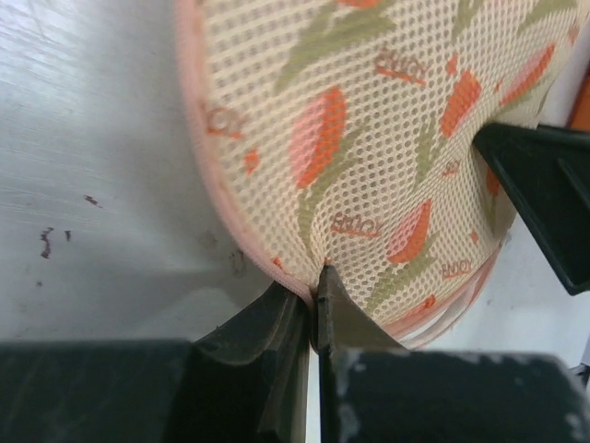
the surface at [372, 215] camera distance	13.7 cm
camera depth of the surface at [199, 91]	8.3 cm
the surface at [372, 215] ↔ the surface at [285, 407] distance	7.7 cm
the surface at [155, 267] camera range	13.5 cm
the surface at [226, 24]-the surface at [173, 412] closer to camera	The surface at [173, 412]
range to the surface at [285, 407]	7.7 cm
